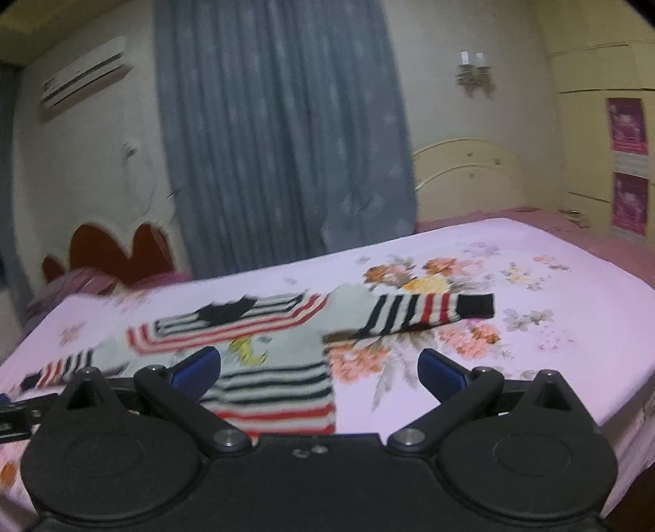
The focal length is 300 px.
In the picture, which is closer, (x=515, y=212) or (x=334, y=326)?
(x=334, y=326)

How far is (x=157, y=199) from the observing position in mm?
1847

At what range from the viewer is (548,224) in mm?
1688

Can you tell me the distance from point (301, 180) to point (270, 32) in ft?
3.465

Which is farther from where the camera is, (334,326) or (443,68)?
(443,68)

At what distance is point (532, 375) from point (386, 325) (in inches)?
10.86

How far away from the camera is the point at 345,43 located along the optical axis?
1.500 m

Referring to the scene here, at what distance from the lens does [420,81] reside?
1.682 meters

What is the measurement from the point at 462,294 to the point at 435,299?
57mm

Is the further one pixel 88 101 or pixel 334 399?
pixel 88 101

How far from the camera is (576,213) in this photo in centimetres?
190.8

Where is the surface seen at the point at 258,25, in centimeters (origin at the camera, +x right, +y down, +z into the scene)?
(-40.8, -165.5, 146.1)

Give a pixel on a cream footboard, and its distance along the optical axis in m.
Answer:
[462,167], 1.901 m

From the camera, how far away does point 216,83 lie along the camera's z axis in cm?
159.1

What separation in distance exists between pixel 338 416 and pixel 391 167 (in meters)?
1.744

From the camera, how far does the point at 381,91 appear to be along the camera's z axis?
1.637m

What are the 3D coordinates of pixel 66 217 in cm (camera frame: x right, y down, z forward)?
(-202.3, -46.3, 173.9)

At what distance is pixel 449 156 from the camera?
6.136 feet

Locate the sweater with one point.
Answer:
(269, 360)
